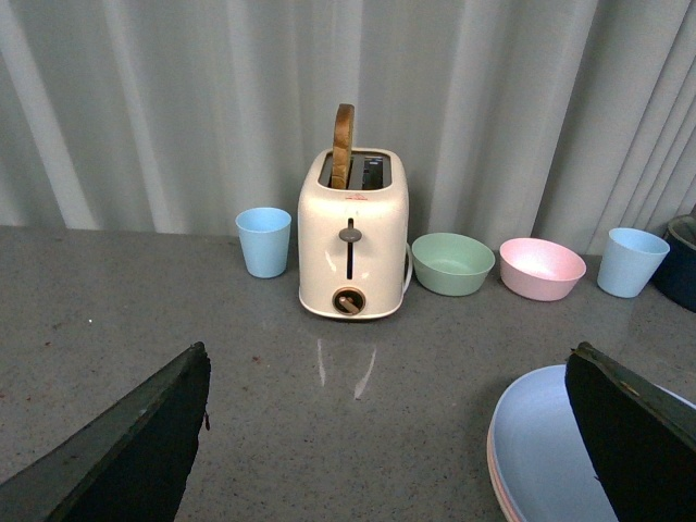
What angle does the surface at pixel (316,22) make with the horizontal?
Around 84°
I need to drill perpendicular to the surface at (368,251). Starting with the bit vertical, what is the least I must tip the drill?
Around 89°
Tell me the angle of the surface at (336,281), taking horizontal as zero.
Around 88°
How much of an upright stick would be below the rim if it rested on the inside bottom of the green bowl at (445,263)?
Around 0.038 m
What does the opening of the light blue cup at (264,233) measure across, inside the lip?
Around 0.077 m
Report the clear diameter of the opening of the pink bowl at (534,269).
Around 0.117 m
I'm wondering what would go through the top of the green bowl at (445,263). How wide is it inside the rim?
Around 0.125 m
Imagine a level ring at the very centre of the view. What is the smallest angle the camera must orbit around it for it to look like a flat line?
Around 30°
